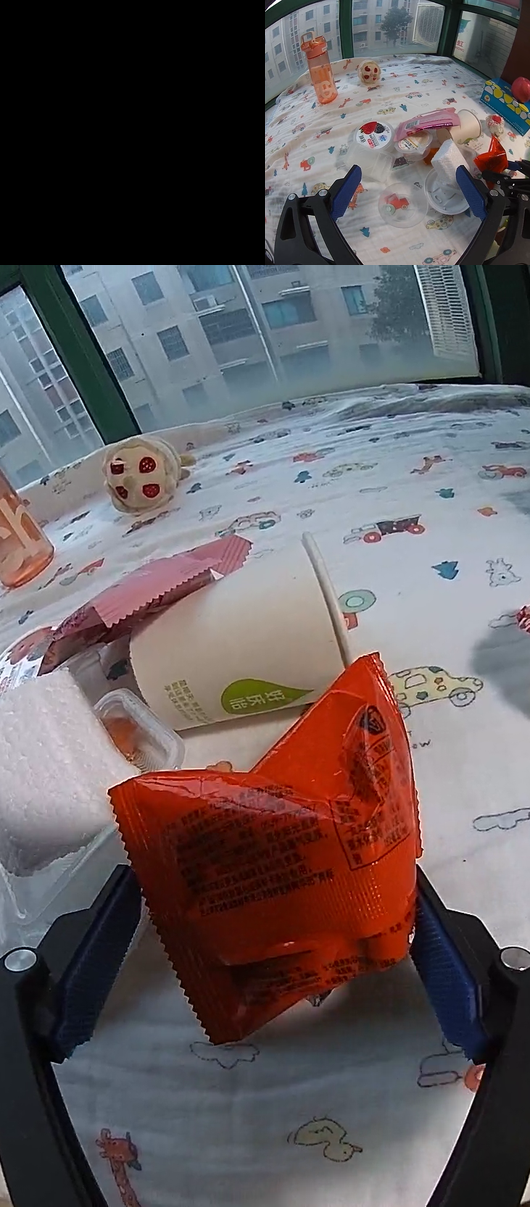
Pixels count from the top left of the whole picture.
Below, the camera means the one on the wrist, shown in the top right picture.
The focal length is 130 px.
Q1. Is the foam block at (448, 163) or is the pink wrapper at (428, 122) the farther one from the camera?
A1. the pink wrapper

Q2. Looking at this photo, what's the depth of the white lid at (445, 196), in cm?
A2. 18.7 centimeters

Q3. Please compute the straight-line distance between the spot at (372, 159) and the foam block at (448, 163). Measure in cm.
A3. 14.2 centimeters

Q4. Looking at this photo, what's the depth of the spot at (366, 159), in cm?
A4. 23.7 centimeters

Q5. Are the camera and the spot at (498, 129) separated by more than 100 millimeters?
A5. yes

